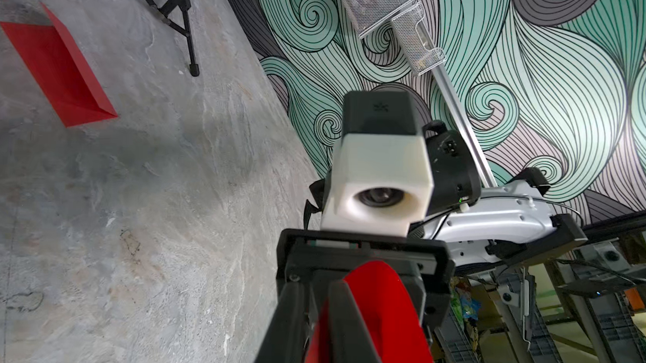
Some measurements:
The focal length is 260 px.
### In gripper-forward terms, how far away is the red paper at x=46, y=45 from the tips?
The red paper at x=46, y=45: 26.0 centimeters.

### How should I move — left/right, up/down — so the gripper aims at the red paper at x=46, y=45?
Shift it 31.6 centimeters to the left and 5.1 centimeters up.

